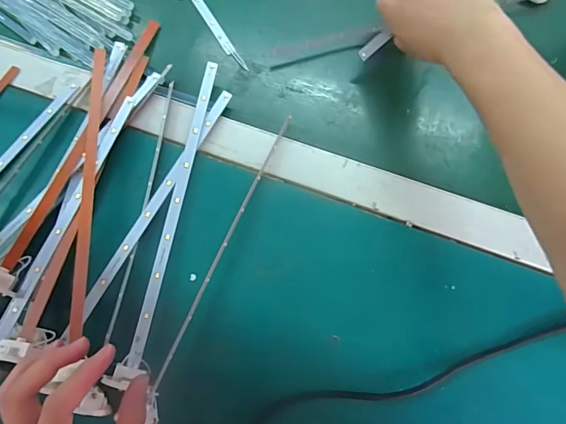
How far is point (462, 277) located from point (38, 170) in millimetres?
394

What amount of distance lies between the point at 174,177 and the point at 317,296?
0.535ft

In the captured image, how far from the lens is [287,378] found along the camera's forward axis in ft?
1.119

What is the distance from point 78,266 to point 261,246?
15.1 centimetres

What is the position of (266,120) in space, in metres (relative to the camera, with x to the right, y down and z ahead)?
(-0.016, -0.088, 0.399)

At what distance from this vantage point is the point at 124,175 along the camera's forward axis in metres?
0.369

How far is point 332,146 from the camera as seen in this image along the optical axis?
15.67 inches

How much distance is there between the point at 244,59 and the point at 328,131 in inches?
4.38

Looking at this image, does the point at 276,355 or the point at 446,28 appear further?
the point at 276,355

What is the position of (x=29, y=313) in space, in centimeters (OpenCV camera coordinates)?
(-19.4, 7.8, 30.6)

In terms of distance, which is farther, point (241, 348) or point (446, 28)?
point (241, 348)

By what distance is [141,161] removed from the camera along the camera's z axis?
14.67 inches

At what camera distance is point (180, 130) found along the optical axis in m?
0.377

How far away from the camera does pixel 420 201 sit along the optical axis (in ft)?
1.244

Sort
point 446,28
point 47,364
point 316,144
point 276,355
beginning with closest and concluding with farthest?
1. point 47,364
2. point 446,28
3. point 276,355
4. point 316,144

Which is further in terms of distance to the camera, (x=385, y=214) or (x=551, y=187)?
(x=385, y=214)

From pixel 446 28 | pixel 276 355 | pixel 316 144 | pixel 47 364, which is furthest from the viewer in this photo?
pixel 316 144

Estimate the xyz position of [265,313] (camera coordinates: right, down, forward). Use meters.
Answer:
(-0.015, 0.086, 0.353)

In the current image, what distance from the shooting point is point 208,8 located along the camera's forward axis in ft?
1.396

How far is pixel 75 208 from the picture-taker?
0.337 meters

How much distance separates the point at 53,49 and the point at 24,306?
256 millimetres

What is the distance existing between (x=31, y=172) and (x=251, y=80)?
0.226 m

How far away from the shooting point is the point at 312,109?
405 mm
